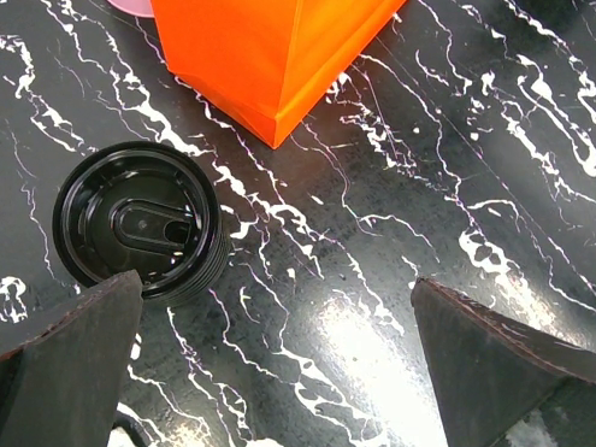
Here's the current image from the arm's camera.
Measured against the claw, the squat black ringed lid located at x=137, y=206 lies left.
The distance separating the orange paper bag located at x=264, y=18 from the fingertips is 14.8cm.
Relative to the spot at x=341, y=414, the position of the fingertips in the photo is higher.
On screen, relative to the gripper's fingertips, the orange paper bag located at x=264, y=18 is higher.
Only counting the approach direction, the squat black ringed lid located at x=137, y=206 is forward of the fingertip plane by 10.4cm.
